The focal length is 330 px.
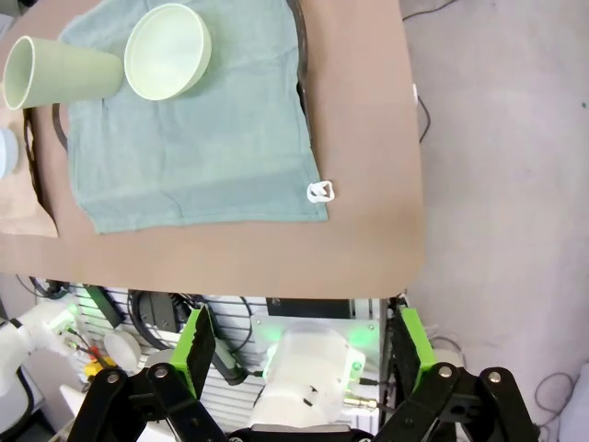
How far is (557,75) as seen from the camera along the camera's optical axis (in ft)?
2.987

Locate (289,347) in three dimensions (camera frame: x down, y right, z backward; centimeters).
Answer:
(20.9, -1.1, -55.5)

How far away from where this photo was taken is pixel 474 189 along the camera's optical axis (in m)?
1.155

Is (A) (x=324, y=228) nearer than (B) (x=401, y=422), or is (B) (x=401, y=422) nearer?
(B) (x=401, y=422)

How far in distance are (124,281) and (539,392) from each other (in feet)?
6.311

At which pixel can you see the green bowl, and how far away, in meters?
(167, 52), 0.339 meters

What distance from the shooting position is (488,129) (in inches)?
42.33

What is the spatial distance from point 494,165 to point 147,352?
131.2 cm

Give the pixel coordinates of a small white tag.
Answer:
(319, 191)

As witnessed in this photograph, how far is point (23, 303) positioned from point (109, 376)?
3.401 m

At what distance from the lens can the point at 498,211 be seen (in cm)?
114.8

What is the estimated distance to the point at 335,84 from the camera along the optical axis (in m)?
0.331

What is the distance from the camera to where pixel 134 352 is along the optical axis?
72.8cm

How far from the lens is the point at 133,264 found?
19.28 inches

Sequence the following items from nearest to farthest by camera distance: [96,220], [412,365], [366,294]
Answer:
[412,365]
[366,294]
[96,220]

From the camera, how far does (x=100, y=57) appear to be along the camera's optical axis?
351 millimetres

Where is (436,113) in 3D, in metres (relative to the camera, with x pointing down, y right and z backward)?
(-0.420, 0.523, -1.118)

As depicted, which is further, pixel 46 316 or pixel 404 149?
pixel 46 316

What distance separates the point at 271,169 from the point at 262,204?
5.7 centimetres
